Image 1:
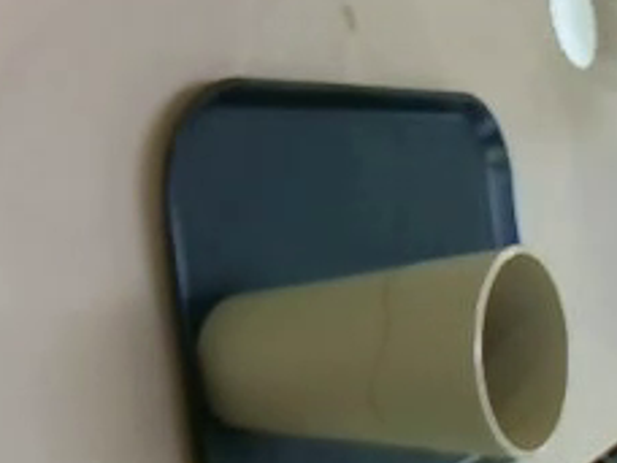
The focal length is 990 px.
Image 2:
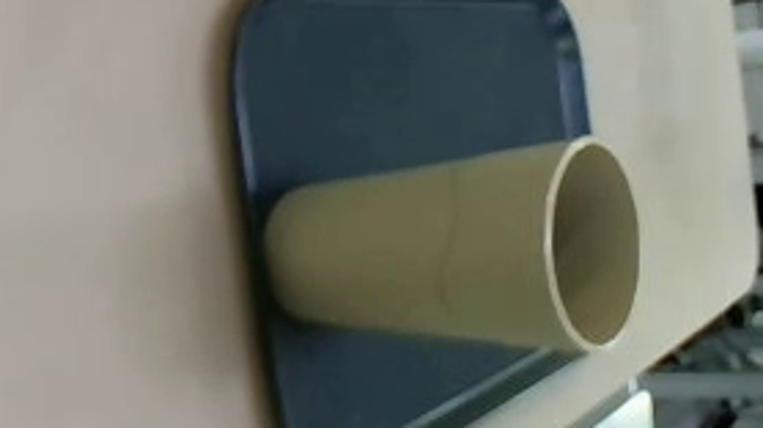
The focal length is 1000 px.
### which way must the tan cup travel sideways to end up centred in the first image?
left

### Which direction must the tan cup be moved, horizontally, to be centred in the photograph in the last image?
left

